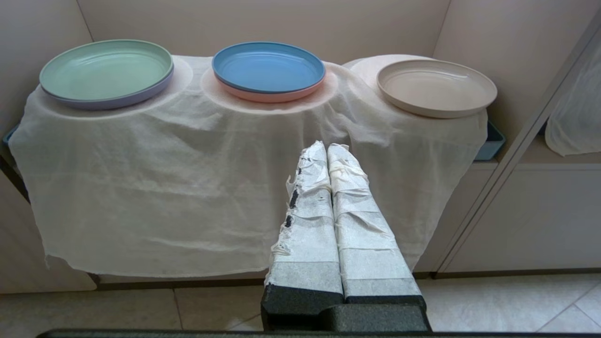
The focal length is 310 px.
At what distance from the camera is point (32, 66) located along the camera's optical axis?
51.0 centimetres

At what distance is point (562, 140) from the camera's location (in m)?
0.57

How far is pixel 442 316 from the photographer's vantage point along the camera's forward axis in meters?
0.74

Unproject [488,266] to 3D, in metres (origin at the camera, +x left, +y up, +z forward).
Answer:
(-0.475, -0.234, 0.772)

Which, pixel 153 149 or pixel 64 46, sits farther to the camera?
pixel 64 46

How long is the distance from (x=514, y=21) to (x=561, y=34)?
0.334ft

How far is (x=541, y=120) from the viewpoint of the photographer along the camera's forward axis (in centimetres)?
47.4

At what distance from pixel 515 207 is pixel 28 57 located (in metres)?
0.93

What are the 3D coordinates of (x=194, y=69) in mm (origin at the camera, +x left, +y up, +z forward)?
(198, 193, 563)

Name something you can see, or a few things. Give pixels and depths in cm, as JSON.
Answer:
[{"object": "cream plate", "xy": [436, 87], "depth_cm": 55.5}]

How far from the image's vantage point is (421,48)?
0.77 m

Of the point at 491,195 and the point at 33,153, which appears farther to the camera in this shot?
the point at 491,195

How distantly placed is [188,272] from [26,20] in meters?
0.50

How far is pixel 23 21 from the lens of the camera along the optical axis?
0.49m

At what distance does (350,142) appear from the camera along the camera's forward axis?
493 millimetres

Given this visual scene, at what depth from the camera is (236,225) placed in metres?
0.50

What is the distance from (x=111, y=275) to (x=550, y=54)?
3.087 ft
